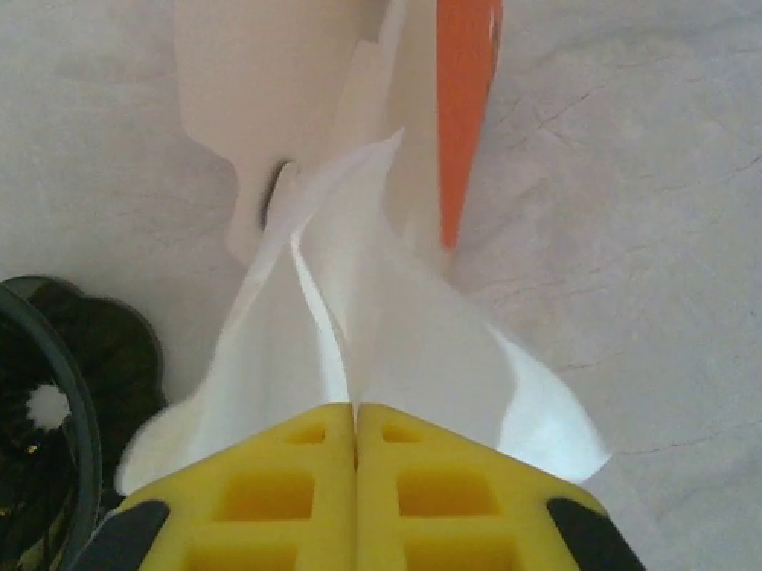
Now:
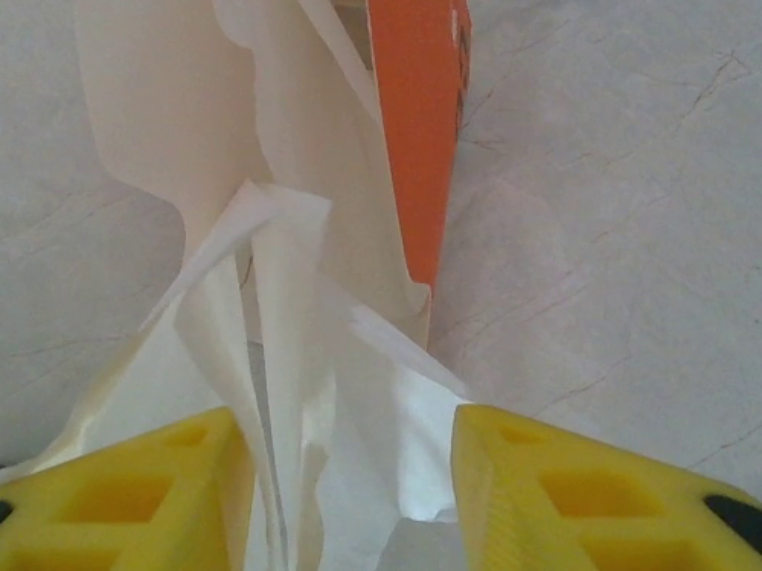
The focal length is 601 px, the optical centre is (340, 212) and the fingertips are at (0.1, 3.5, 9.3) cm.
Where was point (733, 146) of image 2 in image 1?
out of view
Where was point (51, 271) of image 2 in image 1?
[147, 125]
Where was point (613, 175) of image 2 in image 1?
[665, 200]
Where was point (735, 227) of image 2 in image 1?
[747, 275]
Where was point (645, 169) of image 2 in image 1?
[691, 204]
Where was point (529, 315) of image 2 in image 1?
[555, 294]
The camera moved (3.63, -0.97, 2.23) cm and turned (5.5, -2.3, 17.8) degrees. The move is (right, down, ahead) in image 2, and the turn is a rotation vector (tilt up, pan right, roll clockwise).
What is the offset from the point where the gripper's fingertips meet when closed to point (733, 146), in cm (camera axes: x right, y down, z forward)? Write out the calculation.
Match in image 1: out of view, so can't triangulate
Depth ≈ 20.0 cm
Right of the camera ≈ 13.3 cm
Down from the camera ≈ -2.2 cm
From the fingertips = (right, down, depth) - fingertips = (13.3, -2.2, 20.0) - (0.1, 3.5, 9.3) = (13.2, -5.7, 10.7) cm
Would closing now pinch that exact spot? no
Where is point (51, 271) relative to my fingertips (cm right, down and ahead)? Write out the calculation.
Match in image 1: (147, 125)
Lens distortion: small
With the camera's turn undone = (147, 125) rotated by (-5.5, 2.3, -17.8) degrees = (166, 241)
Shift in x = 166 - 51 = 115 px
Pixels from centre = 166 - 340 = -174 px
Depth = (focal length · move right - pixels from centre · move ahead) / shift = (601 · 3.63 - (-174) · 2.23) / 115 = (2181.63 - (-388.02)) / 115 = 2569.65 / 115 = 22.3 cm
Right of the camera = (x - centre x) · depth / focal length = (51 - 340) · 22.3 / 601 = -10.7 cm
Down from the camera = (y - centre y) · depth / focal length = (271 - 212) · 22.3 / 601 = 2.2 cm
From the fingertips = (right, down, depth) - fingertips = (-10.7, 2.2, 22.3) - (0.1, 3.5, 9.3) = (-10.8, -1.3, 13.0) cm
Would closing now pinch that exact spot? no
